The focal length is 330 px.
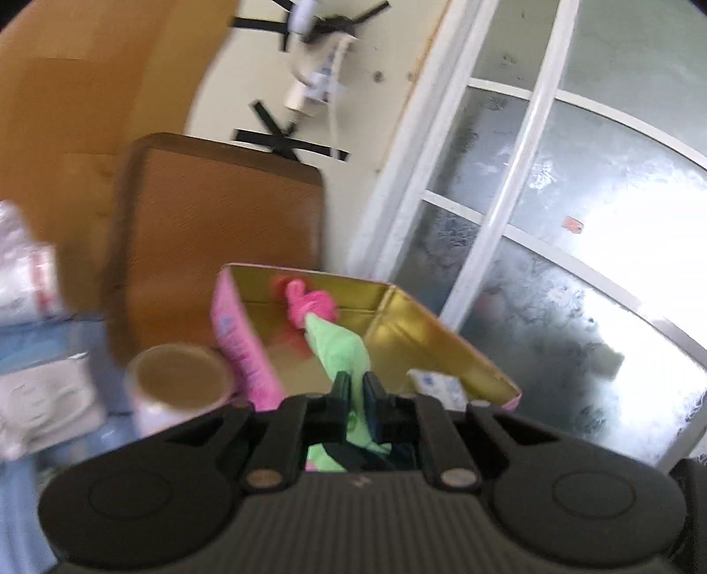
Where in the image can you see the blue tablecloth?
(18, 508)

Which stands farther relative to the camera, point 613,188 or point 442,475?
point 613,188

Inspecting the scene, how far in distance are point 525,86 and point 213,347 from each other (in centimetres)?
66.1

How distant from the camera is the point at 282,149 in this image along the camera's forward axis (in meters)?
0.460

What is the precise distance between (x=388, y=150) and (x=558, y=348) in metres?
0.488

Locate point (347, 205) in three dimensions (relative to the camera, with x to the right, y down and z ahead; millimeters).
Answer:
(-28, -188, 620)

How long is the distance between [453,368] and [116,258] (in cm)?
48.1

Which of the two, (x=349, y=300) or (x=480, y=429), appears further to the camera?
(x=349, y=300)

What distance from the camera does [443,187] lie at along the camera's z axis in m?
0.602

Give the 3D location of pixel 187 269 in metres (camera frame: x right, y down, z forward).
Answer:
(-0.232, -0.044, 0.394)

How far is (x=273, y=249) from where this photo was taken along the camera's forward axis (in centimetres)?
49.2

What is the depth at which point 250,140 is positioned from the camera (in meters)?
0.419

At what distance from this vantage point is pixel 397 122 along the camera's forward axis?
59.1 cm

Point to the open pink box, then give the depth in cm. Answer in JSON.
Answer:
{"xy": [241, 349], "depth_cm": 28.1}

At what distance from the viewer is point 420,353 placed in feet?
1.654

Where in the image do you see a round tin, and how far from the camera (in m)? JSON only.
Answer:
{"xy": [177, 384], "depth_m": 0.216}

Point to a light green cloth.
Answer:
[343,349]

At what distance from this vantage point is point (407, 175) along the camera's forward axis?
62.6 centimetres

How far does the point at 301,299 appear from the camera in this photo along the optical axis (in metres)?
0.439

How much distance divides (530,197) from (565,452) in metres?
0.506

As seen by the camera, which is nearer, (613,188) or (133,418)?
(133,418)
